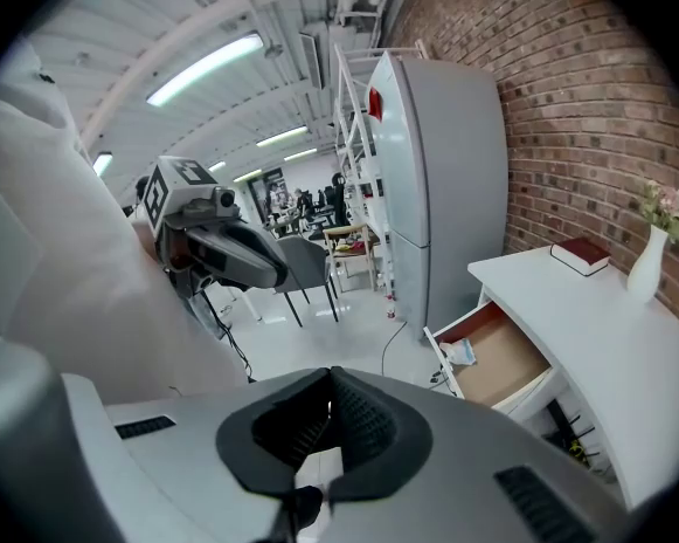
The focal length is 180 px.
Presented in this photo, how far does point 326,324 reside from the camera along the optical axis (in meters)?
1.597

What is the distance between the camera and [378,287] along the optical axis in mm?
1946

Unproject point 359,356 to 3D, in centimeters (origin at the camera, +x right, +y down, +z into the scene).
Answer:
(15.2, 62.6, 123.1)

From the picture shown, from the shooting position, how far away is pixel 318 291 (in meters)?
2.129

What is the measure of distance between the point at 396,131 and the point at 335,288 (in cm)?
165.7

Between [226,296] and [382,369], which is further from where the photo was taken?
[226,296]

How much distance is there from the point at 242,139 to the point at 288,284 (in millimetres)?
4701

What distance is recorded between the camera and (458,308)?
1057 millimetres

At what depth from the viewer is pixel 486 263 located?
0.508 meters

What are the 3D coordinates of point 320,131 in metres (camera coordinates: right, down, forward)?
(-0.470, -3.857, 4.178)

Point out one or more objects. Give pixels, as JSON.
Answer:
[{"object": "drawer", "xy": [501, 355]}]

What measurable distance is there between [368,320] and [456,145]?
1384 millimetres

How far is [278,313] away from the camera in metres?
1.900

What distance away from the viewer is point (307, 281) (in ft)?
4.179

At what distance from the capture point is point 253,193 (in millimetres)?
4720

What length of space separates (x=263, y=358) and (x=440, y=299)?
4.736 ft

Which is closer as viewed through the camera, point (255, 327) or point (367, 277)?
point (255, 327)

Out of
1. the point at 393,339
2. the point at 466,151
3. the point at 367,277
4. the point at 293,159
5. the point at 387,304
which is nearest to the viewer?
the point at 466,151
